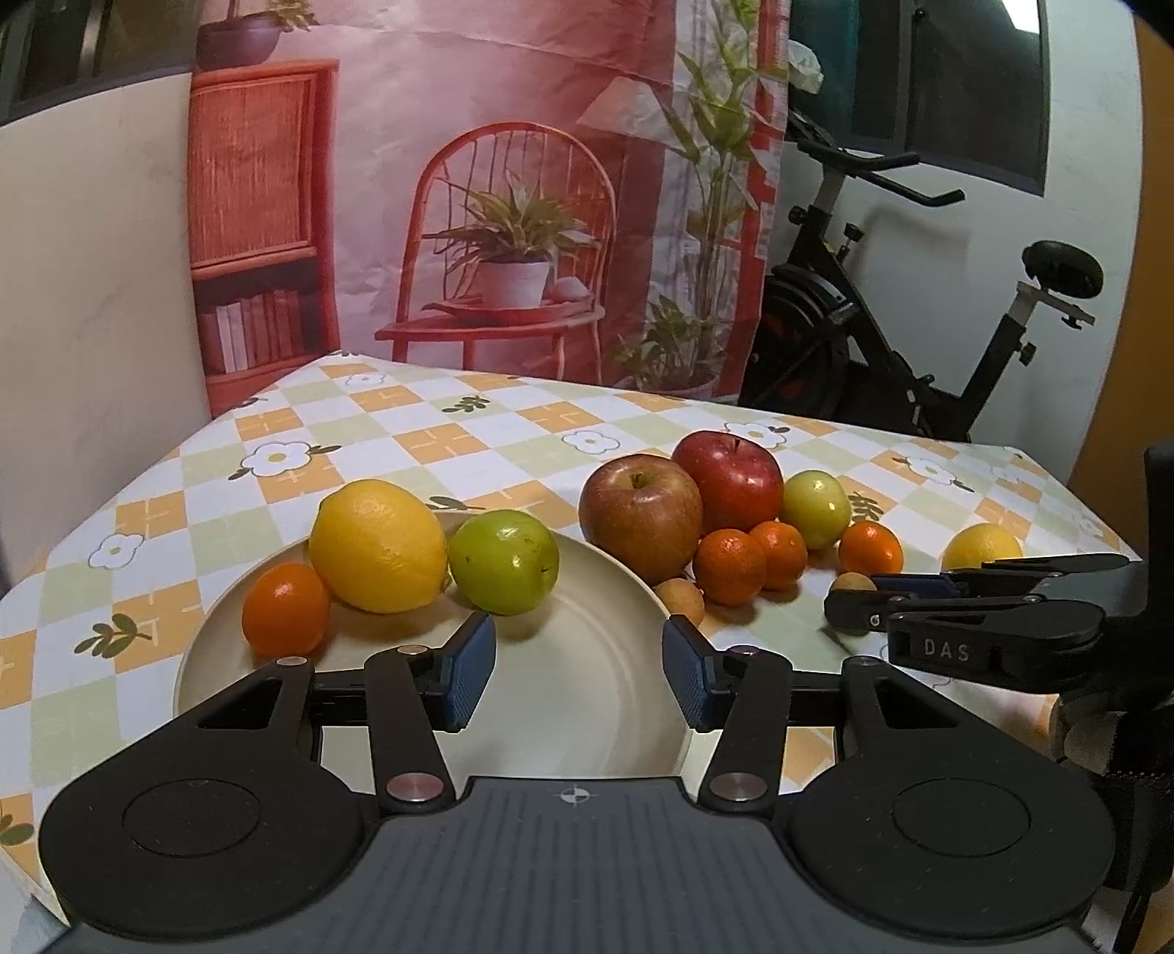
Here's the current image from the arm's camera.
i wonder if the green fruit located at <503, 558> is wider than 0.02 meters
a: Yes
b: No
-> a: Yes
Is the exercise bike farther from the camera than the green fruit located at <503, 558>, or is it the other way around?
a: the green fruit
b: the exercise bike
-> b: the exercise bike
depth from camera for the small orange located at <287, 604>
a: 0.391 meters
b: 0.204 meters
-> b: 0.204 meters
